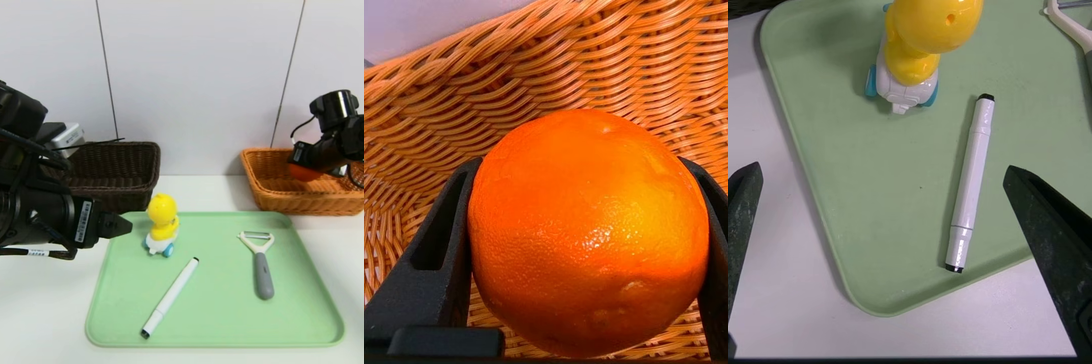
The distance from the camera to the surface at (741, 15) is 26 centimetres.
From where the picture was taken, the white marker pen seen at (972, 182) is about 28 centimetres away.
From the lens, the surface at (978, 213) is about 30 centimetres away.
Comparing the surface at (1085, 89) with the surface at (773, 212), the object at greater depth is the surface at (1085, 89).
Along the camera's viewing axis, the surface at (1019, 68) is 32 centimetres out.
